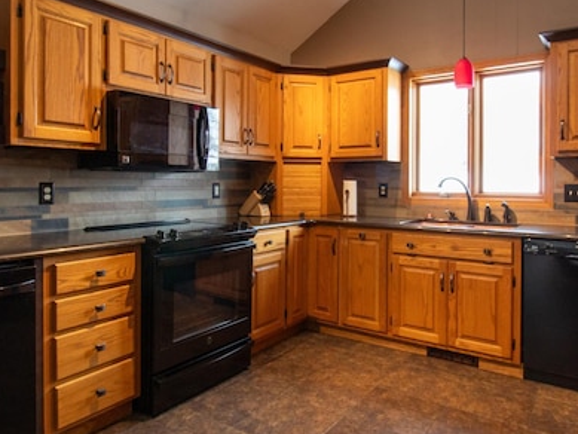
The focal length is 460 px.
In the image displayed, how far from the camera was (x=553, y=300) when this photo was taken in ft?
8.96

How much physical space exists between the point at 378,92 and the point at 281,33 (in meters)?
1.22

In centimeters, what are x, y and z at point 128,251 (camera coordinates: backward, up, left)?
(-235, -17, 82)

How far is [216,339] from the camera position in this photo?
2.78 meters

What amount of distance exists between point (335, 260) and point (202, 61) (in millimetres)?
1779

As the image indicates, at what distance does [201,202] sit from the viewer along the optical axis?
3.65 m

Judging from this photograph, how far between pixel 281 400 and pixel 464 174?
2.29m

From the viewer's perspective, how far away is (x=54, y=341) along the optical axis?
2.06m

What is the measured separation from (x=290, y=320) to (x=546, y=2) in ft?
9.91

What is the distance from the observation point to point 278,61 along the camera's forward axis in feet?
14.3

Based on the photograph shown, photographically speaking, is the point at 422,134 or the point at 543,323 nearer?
the point at 543,323

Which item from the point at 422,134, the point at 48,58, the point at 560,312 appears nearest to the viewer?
the point at 48,58

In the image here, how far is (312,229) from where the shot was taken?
367 centimetres

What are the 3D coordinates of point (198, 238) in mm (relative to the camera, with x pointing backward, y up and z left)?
(-2599, -118, 512)

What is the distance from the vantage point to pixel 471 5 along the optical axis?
353 centimetres

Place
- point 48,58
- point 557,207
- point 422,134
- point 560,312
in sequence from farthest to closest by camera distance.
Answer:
point 422,134 > point 557,207 > point 560,312 > point 48,58

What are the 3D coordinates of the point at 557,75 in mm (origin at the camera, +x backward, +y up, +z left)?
(-2913, 929, -1758)

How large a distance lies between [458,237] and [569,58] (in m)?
1.34

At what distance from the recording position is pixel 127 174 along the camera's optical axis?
10.1ft

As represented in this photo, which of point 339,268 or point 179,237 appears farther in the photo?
point 339,268

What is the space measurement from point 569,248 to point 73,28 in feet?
9.97

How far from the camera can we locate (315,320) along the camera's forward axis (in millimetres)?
3784

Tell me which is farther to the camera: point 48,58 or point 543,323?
point 543,323
